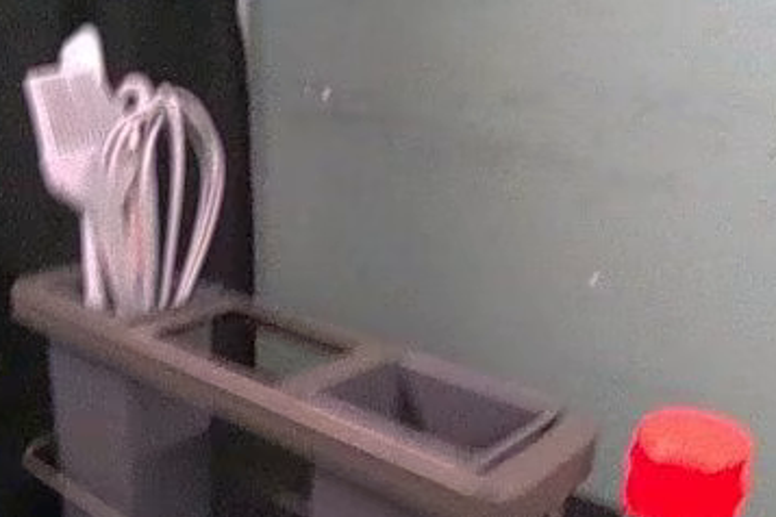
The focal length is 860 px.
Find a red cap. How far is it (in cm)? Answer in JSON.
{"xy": [690, 452], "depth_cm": 22.4}
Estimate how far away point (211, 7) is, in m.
0.921
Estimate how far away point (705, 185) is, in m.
0.702
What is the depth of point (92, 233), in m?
0.356
